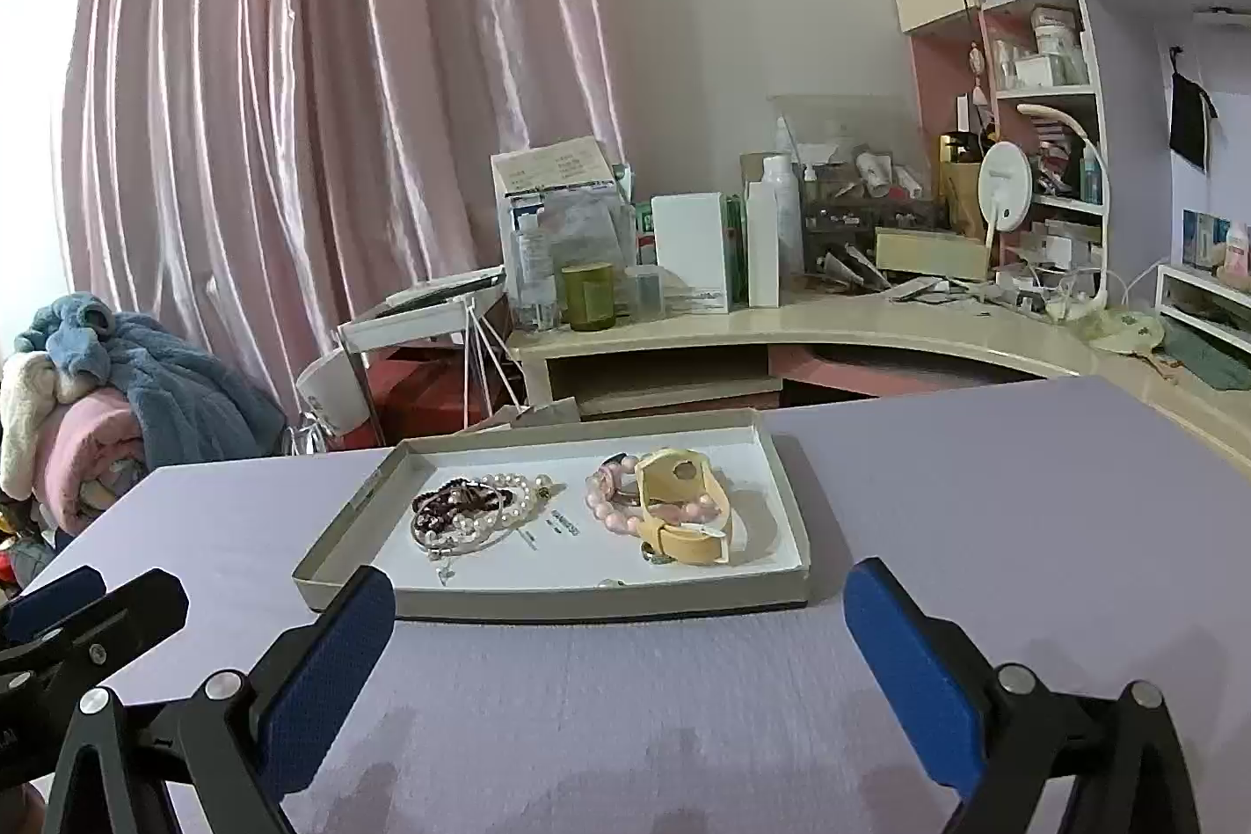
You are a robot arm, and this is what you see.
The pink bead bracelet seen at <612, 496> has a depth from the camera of 36.3 centimetres.
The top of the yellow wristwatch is 4.1 centimetres above the table.
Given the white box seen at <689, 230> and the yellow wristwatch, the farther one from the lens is the white box.
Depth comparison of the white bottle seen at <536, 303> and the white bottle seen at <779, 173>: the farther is the white bottle seen at <779, 173>.
